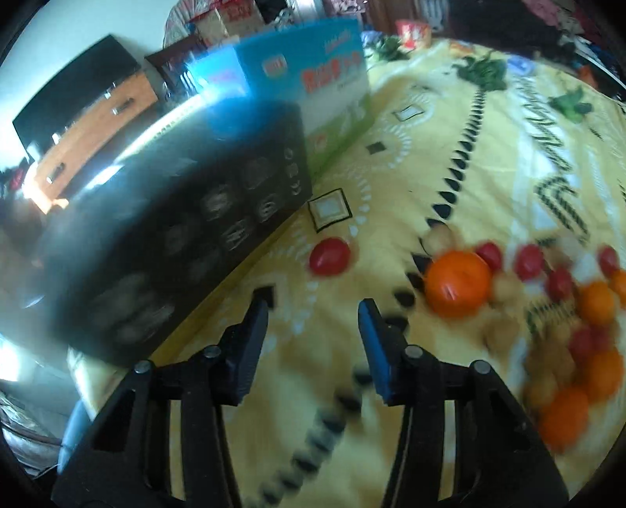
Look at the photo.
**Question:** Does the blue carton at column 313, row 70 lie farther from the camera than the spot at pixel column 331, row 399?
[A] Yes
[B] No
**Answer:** A

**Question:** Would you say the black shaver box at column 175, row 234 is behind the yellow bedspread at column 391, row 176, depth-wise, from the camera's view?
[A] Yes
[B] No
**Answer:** B

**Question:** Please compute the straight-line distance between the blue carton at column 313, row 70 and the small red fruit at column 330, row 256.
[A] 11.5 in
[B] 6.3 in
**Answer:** B

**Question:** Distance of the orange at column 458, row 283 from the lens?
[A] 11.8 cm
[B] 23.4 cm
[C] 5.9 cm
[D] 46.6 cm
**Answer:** A

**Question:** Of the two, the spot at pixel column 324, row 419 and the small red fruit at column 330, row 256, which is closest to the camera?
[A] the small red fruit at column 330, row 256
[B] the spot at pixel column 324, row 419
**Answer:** B

